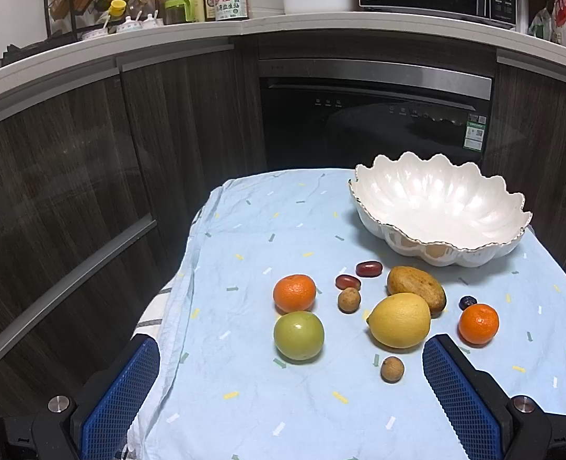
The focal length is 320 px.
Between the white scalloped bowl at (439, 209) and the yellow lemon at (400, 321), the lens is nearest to the yellow lemon.
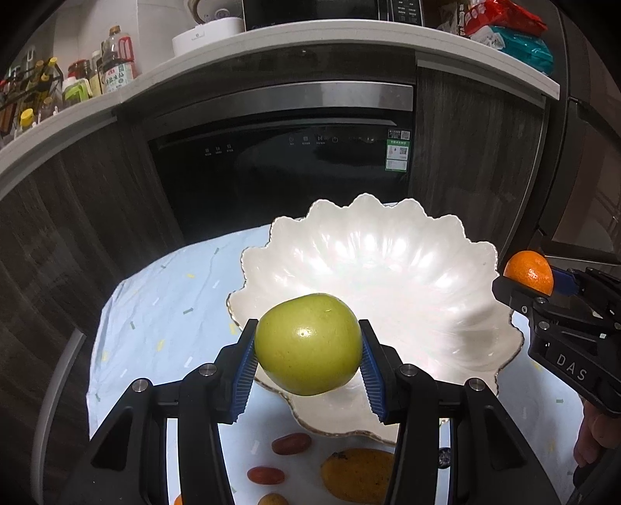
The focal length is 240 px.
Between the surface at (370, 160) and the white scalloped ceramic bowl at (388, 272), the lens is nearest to the white scalloped ceramic bowl at (388, 272).
